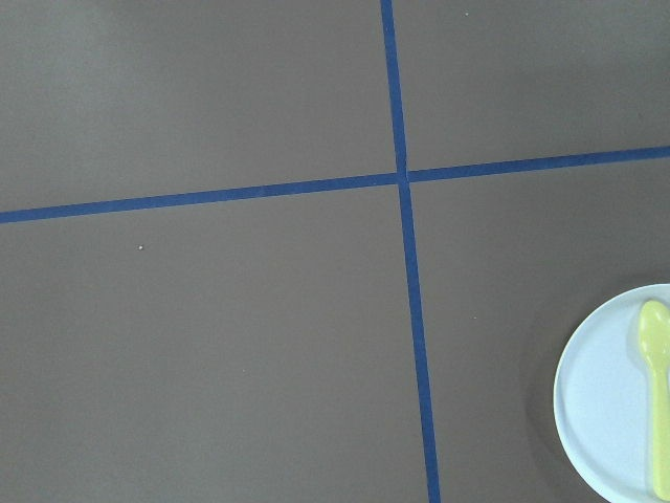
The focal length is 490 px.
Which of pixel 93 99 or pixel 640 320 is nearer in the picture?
pixel 640 320

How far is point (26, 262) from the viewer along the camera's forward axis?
43.4 centimetres

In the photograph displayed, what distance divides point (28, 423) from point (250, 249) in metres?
0.250

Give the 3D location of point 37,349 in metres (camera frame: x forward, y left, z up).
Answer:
(0.431, 0.265, -0.085)

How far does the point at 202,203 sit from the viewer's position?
1.409ft

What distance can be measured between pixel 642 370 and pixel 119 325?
1.467 ft

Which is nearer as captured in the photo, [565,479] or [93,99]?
[565,479]

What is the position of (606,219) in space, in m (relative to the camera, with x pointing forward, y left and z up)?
(0.414, -0.232, 0.029)

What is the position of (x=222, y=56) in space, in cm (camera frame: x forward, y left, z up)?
(43.4, 10.0, 17.6)

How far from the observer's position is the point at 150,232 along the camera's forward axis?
431 mm

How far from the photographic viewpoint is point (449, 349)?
41.6 centimetres

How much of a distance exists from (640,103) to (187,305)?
429 millimetres

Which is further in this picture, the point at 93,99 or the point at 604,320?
the point at 93,99

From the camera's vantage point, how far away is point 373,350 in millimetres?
418

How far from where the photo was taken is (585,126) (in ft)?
1.370

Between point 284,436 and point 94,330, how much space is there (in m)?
0.191

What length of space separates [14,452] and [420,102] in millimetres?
473

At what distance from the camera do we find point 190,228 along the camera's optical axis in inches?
16.89

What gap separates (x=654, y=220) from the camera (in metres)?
0.412

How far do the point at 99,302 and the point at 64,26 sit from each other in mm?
253

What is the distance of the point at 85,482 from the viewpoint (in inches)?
16.71
